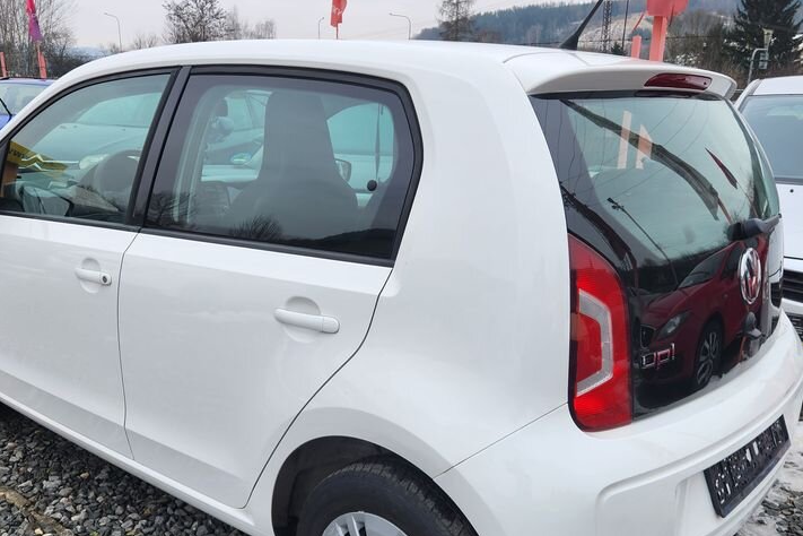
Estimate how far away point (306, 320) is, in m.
1.526
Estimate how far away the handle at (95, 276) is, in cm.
205.0
